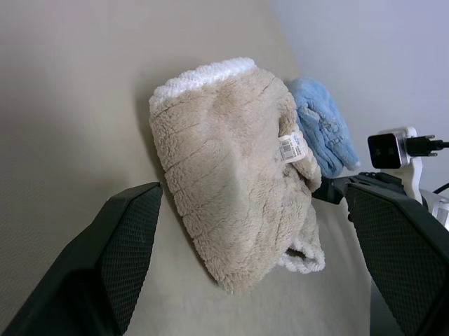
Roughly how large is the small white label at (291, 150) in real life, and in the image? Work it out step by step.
Real span ~ 2.1 cm
Opposite edges: (286, 135), (295, 161)
Span in pixels = sqrt((295 - 286)**2 + (161 - 135)**2) = 28 px
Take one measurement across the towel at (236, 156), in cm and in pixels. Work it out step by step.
Real span ~ 12.1 cm
Opposite edges: (203, 65), (275, 265)
Span in pixels = sqrt((275 - 203)**2 + (265 - 65)**2) = 213 px
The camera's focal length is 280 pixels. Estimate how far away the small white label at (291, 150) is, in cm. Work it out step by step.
Depth = focal length * real span / span in pixels = 280 * 2.1 / 28 = 21.0 cm
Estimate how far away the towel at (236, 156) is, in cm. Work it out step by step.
Depth = focal length * real span / span in pixels = 280 * 12.1 / 213 = 15.9 cm
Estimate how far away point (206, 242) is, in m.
0.143
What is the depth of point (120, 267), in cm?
6.8
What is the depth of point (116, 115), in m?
0.130
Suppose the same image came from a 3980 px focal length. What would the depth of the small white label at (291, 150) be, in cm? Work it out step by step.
Depth = focal length * real span / span in pixels = 3980 * 2.1 / 28 = 298.5 cm
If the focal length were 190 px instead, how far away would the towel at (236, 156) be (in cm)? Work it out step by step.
Depth = focal length * real span / span in pixels = 190 * 12.1 / 213 = 10.8 cm
